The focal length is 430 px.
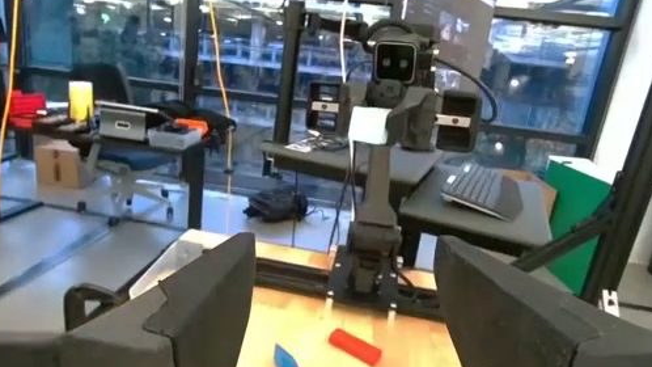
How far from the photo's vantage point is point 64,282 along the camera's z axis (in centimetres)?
224.8

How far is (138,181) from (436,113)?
3.254m

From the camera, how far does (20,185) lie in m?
3.376

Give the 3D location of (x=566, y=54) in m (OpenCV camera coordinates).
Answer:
(1.866, -1.003, 3.333)

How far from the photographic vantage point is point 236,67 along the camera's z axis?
353.8 centimetres

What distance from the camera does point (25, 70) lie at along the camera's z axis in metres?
3.644

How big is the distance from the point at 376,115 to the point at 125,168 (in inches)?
118.24

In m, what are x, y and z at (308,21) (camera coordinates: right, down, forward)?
(-0.051, -0.462, 1.200)

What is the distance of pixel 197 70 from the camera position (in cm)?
355.1

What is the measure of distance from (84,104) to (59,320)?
43.84 inches

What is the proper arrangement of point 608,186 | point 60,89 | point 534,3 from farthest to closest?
point 60,89 → point 534,3 → point 608,186

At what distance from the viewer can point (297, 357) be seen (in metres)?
0.606

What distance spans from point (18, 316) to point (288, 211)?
5.954 ft

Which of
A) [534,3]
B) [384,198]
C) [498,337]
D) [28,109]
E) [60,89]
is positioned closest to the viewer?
[498,337]

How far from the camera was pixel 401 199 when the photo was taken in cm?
113.9

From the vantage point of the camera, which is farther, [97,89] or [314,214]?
[314,214]

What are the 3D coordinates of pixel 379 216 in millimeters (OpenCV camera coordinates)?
(91, 58, 739)

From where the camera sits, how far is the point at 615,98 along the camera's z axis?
326.8 centimetres

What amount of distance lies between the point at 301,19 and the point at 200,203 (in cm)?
159.4

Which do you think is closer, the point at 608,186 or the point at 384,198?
the point at 384,198

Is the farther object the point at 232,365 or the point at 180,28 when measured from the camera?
the point at 180,28

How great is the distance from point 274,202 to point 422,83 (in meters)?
2.813

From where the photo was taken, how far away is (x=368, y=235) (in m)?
0.720
